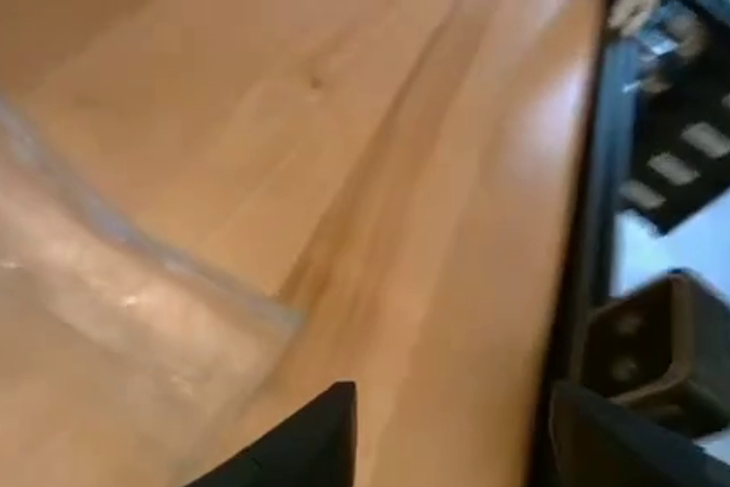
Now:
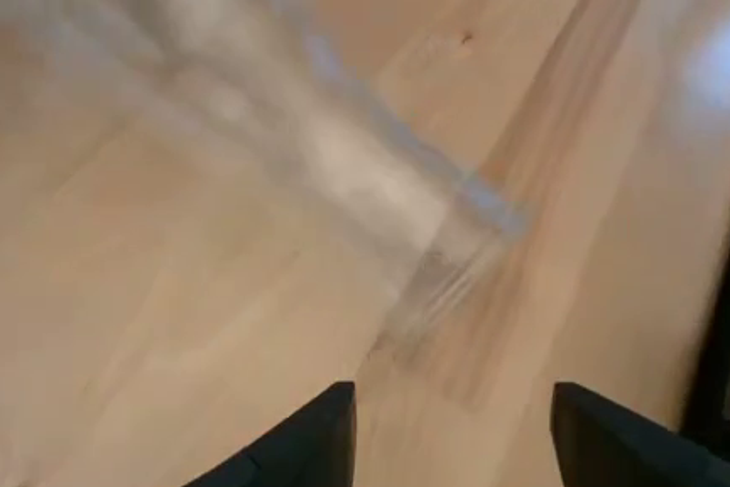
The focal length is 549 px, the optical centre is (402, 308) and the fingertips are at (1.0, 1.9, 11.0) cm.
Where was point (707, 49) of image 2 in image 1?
[530, 106]
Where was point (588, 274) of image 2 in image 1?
[441, 296]
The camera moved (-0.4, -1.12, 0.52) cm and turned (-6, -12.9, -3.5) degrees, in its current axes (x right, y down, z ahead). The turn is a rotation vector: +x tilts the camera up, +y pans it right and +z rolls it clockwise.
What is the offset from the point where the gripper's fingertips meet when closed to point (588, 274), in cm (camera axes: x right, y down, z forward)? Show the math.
Same point in image 1: (441, 296)
Lens distortion: small
Without the rotation = (441, 296) rotated by (6, 12.9, 3.5) degrees = (573, 243)
Parallax in y = 243 − 274 = -31 px
Pixels from centre = 243 − 308 = -65 px
Depth = (focal length × move down − pixels from centre × move ahead) / parallax = (549 × (-1.12) − (-65) × 0.52) / (-31) = (-614.88 − (-33.8)) / (-31) = -581.08 / (-31) = 18.7 cm
Right of the camera = (x − centre x) × depth / focal length = (588 − 402) × 18.7 / 549 = 6.3 cm
Down from the camera = (y − centre y) × depth / focal length = (274 − 308) × 18.7 / 549 = -1.2 cm
Offset = (right, down, depth) − fingertips = (6.3, -1.2, 18.7) − (1.0, 1.9, 11.0) = (5.3, -3.1, 7.7) cm
If I closed now, would that point be between the fingertips? no
